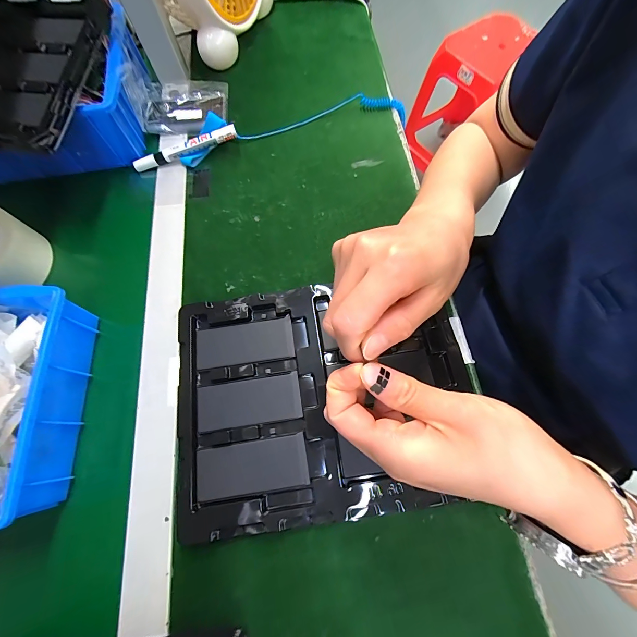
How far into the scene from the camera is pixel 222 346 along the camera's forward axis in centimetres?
31.4

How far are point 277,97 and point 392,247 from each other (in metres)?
0.42

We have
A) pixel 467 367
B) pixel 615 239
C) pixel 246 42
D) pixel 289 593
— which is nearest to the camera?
pixel 615 239

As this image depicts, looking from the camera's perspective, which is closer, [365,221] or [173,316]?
[173,316]

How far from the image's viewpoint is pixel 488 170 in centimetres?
29.1

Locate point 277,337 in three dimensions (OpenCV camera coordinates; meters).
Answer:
(-0.043, 0.019, 0.316)

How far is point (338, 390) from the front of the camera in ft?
0.57

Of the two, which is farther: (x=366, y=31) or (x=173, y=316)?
(x=366, y=31)

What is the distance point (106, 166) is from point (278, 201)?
23.9cm

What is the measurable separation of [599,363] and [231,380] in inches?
11.82

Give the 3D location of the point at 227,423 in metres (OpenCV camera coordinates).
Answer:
(-0.086, 0.098, 0.287)

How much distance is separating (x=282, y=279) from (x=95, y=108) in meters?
0.28

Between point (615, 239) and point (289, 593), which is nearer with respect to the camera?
point (615, 239)

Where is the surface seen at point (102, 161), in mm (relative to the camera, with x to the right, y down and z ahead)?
(-283, -206, 400)

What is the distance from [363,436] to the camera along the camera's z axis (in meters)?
0.16

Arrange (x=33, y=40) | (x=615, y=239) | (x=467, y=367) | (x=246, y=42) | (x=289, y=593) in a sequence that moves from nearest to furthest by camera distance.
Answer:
(x=615, y=239)
(x=289, y=593)
(x=467, y=367)
(x=33, y=40)
(x=246, y=42)

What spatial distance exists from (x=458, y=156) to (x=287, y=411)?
302 millimetres

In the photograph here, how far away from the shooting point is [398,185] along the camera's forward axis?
38.7 centimetres

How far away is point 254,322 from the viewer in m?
0.32

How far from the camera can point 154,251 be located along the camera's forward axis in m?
0.37

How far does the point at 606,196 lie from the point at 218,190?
37.7cm

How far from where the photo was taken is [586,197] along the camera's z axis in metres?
0.20

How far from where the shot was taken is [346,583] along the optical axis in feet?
0.82
